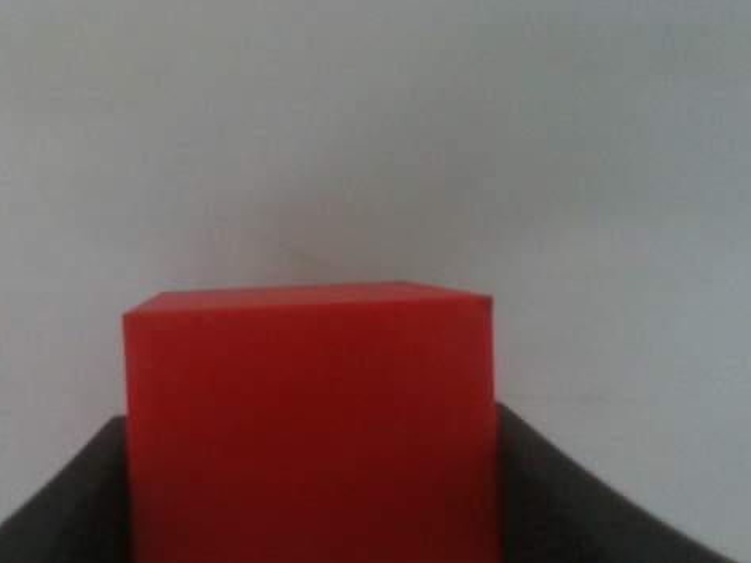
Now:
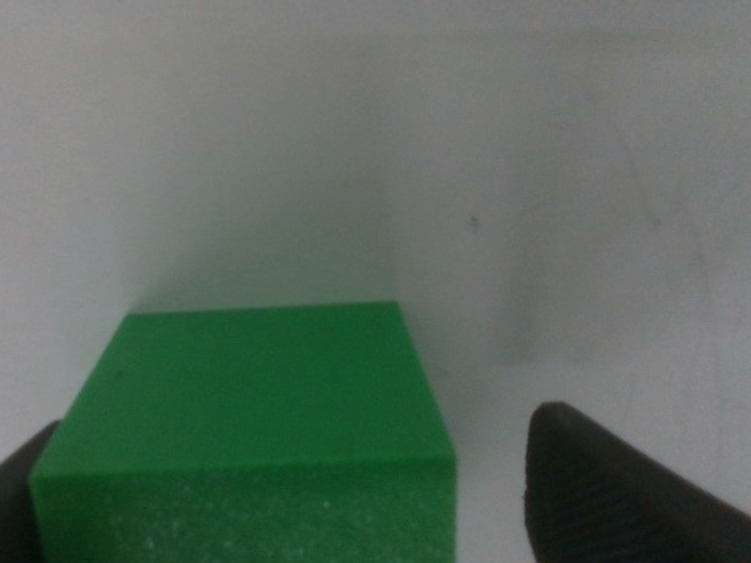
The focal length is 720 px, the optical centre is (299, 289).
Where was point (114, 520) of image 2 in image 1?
moved
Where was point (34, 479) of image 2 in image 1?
on the gripper
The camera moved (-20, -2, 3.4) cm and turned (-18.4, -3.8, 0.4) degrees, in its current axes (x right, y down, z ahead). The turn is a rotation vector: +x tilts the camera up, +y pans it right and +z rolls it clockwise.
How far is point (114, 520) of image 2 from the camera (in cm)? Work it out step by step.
In image 1: it moved, so can't triangulate
Depth by eye ≈ 8.7 cm
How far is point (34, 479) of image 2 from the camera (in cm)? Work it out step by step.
In image 1: it moves with the camera, so can't triangulate
Depth by eye ≈ 8.5 cm
